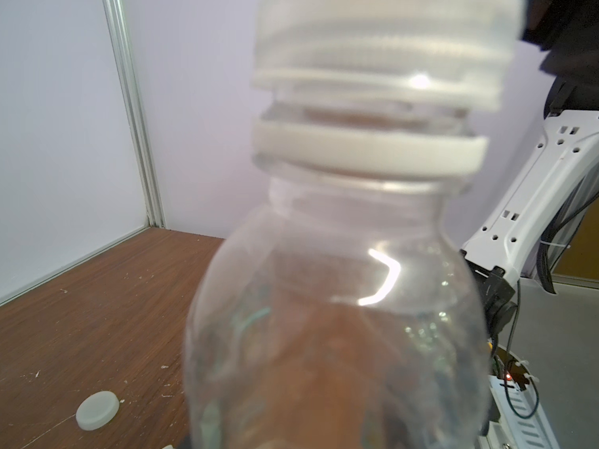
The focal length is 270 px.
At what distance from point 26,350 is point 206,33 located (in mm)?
615

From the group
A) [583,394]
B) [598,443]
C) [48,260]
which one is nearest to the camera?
[598,443]

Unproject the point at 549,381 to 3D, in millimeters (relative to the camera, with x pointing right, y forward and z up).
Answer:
(359, 360, -210)

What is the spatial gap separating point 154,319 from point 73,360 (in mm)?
113

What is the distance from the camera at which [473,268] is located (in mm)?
340

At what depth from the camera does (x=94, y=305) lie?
467mm

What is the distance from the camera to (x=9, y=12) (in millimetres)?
459

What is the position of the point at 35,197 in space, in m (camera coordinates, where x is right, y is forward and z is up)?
(-0.500, 0.511, 0.047)

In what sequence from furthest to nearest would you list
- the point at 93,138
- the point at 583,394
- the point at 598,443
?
the point at 93,138 > the point at 583,394 > the point at 598,443

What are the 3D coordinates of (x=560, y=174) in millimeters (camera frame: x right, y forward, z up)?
(301, 311, 54)

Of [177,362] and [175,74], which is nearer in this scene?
[177,362]

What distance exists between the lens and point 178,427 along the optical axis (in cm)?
28.7

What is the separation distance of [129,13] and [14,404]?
0.691 meters

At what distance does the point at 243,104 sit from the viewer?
2.033 feet

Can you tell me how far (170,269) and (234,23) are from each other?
0.493 metres

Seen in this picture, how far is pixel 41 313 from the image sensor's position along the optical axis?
0.445 metres

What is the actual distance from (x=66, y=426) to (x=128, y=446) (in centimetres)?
8.3

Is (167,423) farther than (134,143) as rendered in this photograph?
No

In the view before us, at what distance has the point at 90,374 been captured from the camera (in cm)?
34.2

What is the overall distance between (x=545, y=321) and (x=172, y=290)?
0.704 metres

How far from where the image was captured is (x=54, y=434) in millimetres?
274

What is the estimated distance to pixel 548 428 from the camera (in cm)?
30.2

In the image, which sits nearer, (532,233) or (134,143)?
(532,233)
